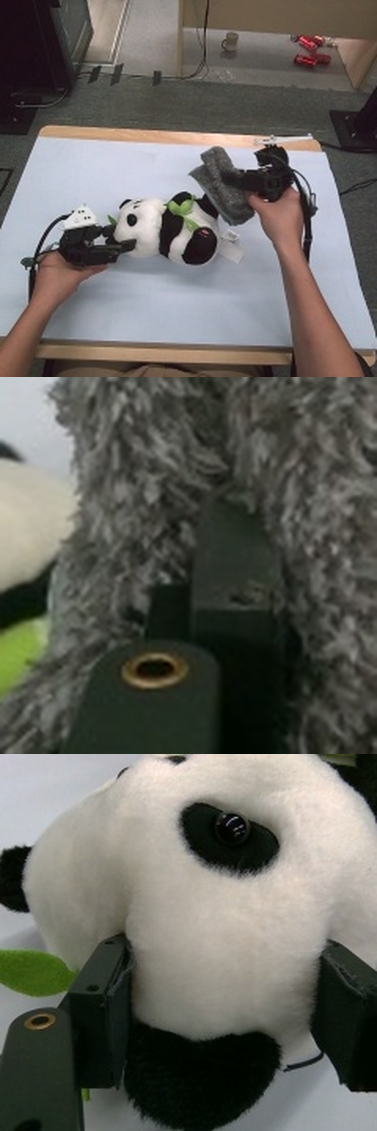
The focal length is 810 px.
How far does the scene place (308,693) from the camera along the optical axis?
79mm

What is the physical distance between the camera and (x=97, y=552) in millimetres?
101

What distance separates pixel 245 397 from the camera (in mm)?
95

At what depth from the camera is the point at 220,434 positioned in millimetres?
101

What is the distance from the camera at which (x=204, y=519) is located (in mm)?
93

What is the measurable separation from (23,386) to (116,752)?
0.354 m

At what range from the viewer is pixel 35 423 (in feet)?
1.242

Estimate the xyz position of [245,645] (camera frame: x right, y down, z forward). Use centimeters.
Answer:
(0.6, 0.7, 7.6)

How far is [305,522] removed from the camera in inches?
3.38

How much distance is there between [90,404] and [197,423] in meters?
0.014

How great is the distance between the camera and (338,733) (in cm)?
7.6

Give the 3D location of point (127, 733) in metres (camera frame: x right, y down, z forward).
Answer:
(-0.005, 0.013, 0.065)

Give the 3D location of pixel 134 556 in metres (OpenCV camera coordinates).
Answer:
(-0.006, -0.001, 0.099)

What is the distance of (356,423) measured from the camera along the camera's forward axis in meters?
0.088
